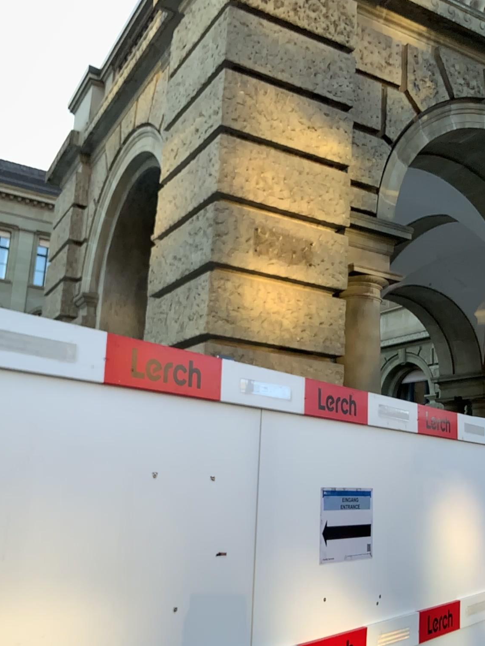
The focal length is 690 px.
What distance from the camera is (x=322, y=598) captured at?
2690 mm

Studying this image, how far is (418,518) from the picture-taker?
336 centimetres

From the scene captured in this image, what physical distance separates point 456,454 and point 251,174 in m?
2.44

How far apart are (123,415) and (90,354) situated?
0.69ft

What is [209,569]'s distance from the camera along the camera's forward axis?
7.32 feet

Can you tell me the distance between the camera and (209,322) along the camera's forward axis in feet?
15.4

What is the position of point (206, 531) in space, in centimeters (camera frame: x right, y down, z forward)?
(-12, 68, 224)

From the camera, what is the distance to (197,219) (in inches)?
197

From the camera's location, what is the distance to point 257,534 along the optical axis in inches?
95.8

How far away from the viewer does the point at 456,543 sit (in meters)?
3.68

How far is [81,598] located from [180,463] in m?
0.51

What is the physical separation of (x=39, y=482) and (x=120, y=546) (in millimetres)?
337

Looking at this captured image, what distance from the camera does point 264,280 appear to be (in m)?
4.88

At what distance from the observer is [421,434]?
347 cm

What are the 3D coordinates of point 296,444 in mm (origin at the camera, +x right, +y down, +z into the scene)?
(208, 468, 2651)

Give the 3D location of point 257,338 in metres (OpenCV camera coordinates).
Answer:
(0.11, 0.11, 4.78)

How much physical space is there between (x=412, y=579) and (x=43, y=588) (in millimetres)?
2088
